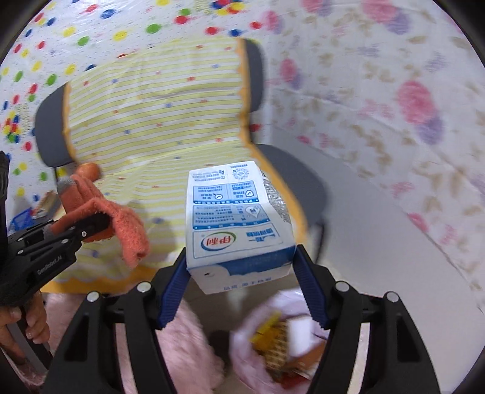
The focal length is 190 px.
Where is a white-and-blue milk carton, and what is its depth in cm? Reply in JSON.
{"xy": [236, 218], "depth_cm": 12.2}
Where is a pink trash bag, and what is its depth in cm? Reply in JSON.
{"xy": [279, 339], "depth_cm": 37.9}
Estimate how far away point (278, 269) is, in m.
0.113
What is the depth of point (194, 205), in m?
0.132
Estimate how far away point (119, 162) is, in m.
0.471
